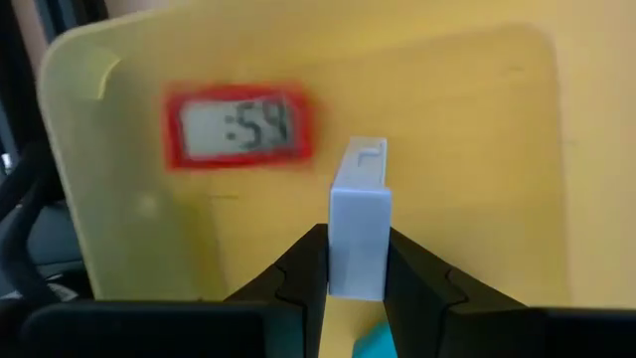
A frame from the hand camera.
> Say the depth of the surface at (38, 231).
Its depth is about 16.5 cm.
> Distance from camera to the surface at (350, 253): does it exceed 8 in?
no
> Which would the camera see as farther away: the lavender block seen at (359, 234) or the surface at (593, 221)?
The surface at (593, 221) is farther.
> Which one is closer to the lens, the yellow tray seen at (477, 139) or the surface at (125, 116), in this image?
It's the yellow tray seen at (477, 139).
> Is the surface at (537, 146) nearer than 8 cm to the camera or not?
no
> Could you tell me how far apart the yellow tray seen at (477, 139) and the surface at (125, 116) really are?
About 17.3 cm.
